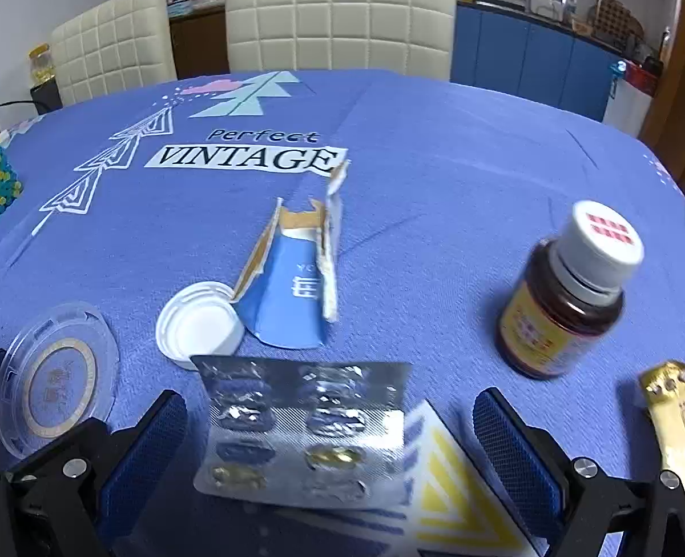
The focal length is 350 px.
1. Is the silver blister pack at (x=307, y=435) or the torn blue paper cup at (x=290, y=287) the nearer one?
The silver blister pack is nearer.
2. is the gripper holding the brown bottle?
no, it's standing on the table
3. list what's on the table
blister pack, brown bottle, white cap, torn blue carton piece, clear round lid, gold wrapper, bumpy green item
4. Please compare the brown bottle at (x=564, y=304) and the white cap at (x=199, y=327) and say which is nearer to the camera.
The brown bottle sits closer.
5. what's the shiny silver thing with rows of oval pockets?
It's a blister pack for pills or capsules.
6. Could you estimate how far point (x=244, y=1) is from the camera? Use inches.
Looks like 17.8 inches.
7. Taking 10 inches as the threshold, is point (x=349, y=453) beyond it from the camera?
no
